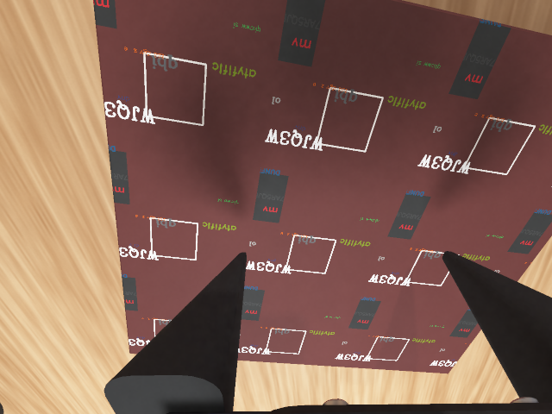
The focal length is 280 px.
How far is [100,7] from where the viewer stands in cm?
8.5

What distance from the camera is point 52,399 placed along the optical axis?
9.29 inches

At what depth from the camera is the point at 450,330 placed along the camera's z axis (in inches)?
6.43

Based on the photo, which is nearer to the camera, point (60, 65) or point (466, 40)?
point (466, 40)

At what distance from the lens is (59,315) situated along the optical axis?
0.191 metres

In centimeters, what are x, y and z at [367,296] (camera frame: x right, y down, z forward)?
(4.8, 4.6, 14.7)

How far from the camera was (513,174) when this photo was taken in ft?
0.386

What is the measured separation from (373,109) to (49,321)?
23.8 cm

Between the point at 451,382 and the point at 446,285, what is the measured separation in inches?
6.72

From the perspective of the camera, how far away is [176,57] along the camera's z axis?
0.092 m

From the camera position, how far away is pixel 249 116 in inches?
4.00

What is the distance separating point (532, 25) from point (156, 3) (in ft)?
0.502

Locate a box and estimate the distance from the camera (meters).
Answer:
(323, 168), 0.112 meters

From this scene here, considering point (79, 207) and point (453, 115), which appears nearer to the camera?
point (453, 115)

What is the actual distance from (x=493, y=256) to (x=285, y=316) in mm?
107

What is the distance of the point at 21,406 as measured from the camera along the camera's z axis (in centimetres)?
23.9

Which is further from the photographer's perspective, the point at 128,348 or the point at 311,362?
the point at 128,348

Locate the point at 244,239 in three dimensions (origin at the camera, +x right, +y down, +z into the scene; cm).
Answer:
(-1.4, 1.4, 12.7)
